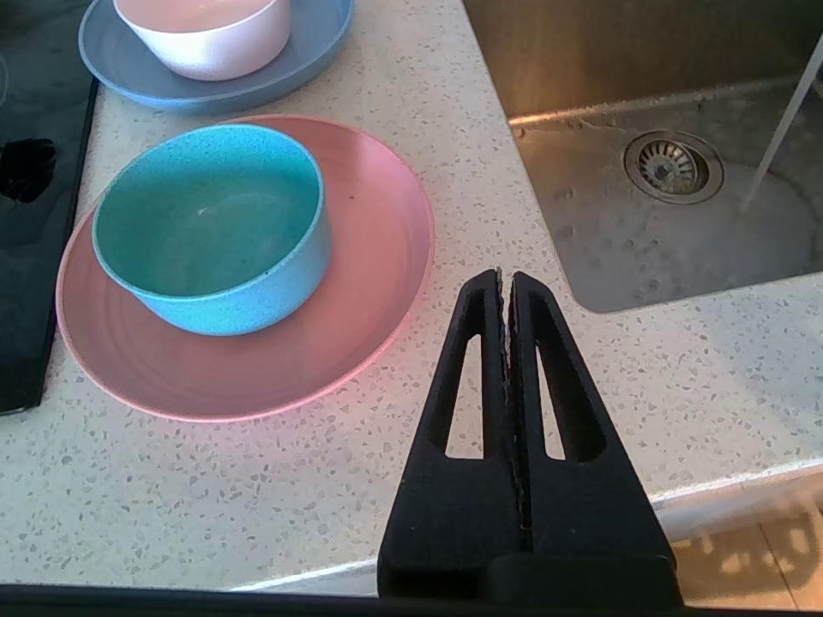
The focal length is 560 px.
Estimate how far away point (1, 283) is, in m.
0.33
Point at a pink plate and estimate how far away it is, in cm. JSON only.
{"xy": [186, 375], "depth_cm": 29.3}
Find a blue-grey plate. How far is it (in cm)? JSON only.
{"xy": [117, 56], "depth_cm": 39.7}
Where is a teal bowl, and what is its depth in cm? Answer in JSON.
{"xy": [213, 238], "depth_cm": 32.6}
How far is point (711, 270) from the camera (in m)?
0.61
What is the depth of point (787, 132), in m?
0.70
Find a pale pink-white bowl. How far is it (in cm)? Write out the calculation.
Location: (213, 39)
Endpoints: (142, 40), (286, 40)
Size in pixels = 286 - 142 = 144 px
Real size ≈ 9.5 cm
Depth = focal length × real size / size in pixels = 560 × 9.5 / 144 = 36.9 cm
